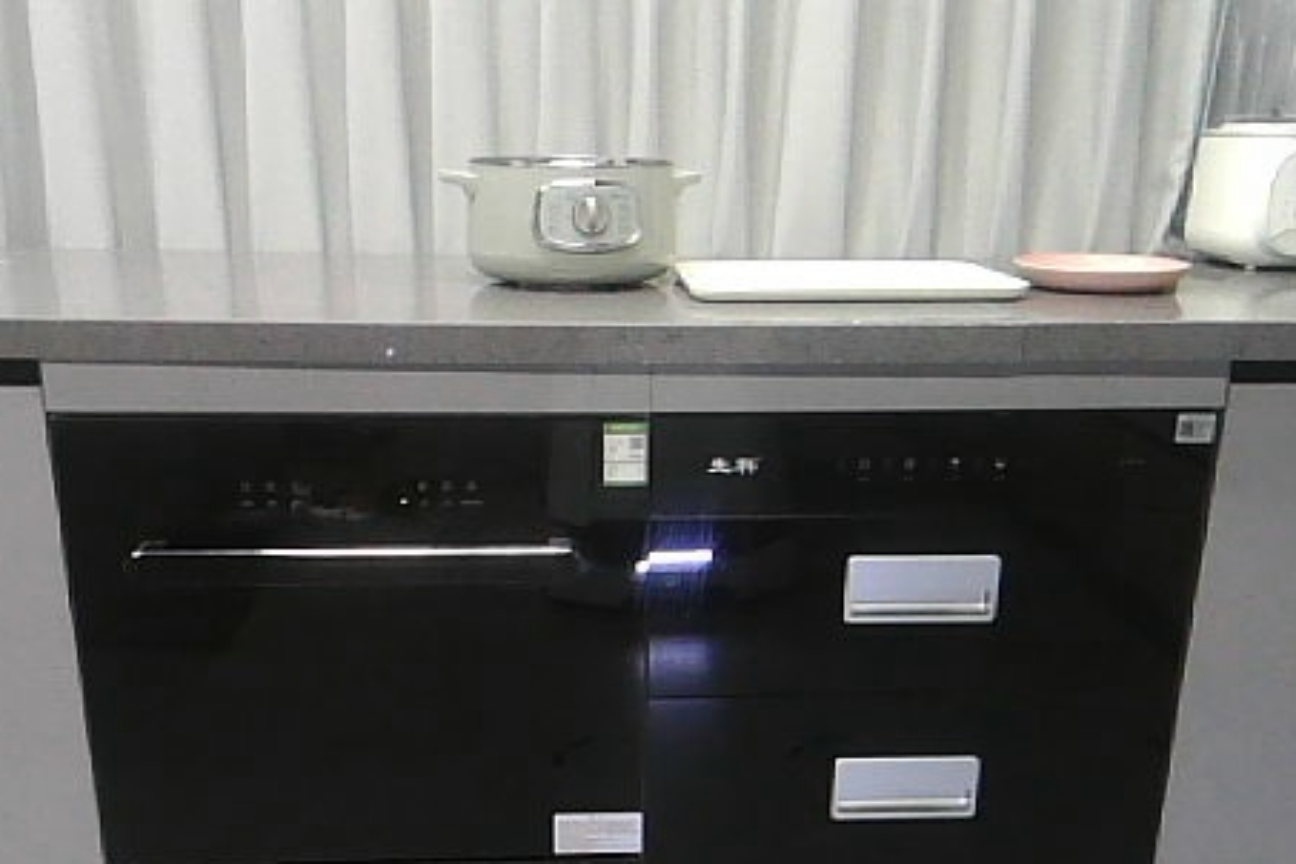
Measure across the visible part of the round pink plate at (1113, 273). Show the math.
Real span ≈ 18.1 cm
Edges: (1019, 273), (1185, 273)
Span in pixels = 1185 − 1019 = 166 px
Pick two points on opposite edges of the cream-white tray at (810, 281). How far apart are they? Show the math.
Real span ≈ 39.5 cm
Edges: (676, 281), (1028, 281)
Span in pixels = 1028 − 676 = 352 px
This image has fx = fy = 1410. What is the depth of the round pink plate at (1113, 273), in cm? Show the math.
Distance from the camera = focal length × real span ÷ span in pixels = 1410 × 18.1 ÷ 166 = 153.7 cm
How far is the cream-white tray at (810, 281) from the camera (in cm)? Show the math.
Distance from the camera = focal length × real span ÷ span in pixels = 1410 × 39.5 ÷ 352 = 158.2 cm
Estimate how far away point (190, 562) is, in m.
1.434
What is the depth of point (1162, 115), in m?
1.962
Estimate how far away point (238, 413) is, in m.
1.396
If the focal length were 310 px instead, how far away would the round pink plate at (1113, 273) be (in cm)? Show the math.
Distance from the camera = focal length × real span ÷ span in pixels = 310 × 18.1 ÷ 166 = 33.8 cm
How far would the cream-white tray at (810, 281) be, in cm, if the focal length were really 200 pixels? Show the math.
Distance from the camera = focal length × real span ÷ span in pixels = 200 × 39.5 ÷ 352 = 22.4 cm
